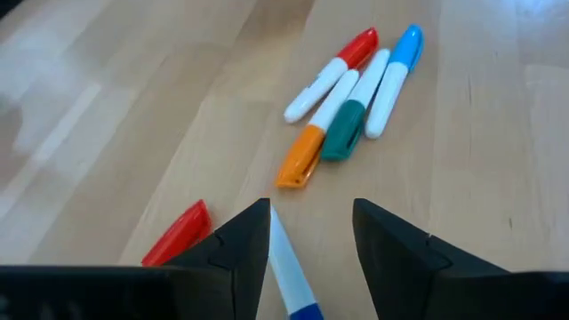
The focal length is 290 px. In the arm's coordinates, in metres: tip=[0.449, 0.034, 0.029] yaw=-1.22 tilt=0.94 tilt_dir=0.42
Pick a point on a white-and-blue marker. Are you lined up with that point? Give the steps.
White-and-blue marker: at (289, 266)
Where the gripper would land, going straight down: (315, 239)
Offset right in the image ≈ -0.012 m
Offset up in the image ≈ -0.014 m
Image right, in the arm's axes = (cos(yaw), sin(yaw)) = (cos(-1.22), sin(-1.22)) = (0.344, -0.939)
Image up, in the arm's axes = (-sin(yaw), cos(yaw)) = (0.939, 0.344)
Move = offset right × image right + offset up × image up = -0.012 × (0.344, -0.939) + (-0.014) × (0.939, 0.344) = (-0.017, 0.006) m
Target = tip + move = (0.449, 0.034) + (-0.017, 0.006) = (0.432, 0.040) m
Distance to move = √((-0.017)² + 0.006²) = 0.018 m
Lined up (within 0.02 m)? 0.018 < 0.02, so yes
